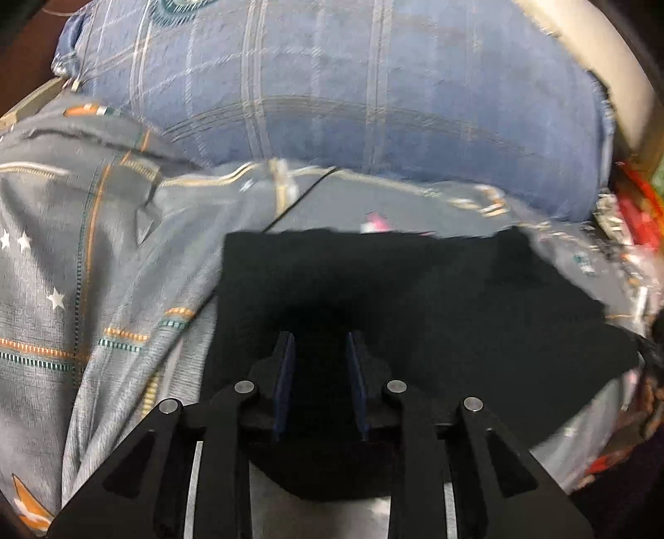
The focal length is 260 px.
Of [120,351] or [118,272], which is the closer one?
[120,351]

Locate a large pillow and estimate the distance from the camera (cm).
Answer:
(353,83), 24.4 cm

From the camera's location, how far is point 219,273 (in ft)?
0.61

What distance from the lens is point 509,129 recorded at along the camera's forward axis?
0.943 ft

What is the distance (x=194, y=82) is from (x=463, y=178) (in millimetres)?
413

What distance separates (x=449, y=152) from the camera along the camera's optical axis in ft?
1.04

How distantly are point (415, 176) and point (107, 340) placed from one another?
418mm

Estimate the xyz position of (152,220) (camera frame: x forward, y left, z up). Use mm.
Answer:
(218, 171, 53)

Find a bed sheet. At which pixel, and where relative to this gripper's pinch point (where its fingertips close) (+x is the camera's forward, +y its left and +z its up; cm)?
[104, 249], offset (3.5, 19.1, 5.5)

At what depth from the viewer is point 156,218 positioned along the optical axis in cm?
22.2

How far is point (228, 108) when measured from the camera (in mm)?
243

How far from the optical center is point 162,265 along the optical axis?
194 millimetres

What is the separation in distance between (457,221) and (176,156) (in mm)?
370

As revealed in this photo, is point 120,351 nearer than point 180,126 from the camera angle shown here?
Yes

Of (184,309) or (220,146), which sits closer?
(184,309)

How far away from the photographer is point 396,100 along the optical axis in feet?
0.86

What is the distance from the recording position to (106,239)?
168 millimetres

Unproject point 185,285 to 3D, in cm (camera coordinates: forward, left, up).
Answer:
(18.0, 10.5, -1.0)

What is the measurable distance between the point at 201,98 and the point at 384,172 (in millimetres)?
265
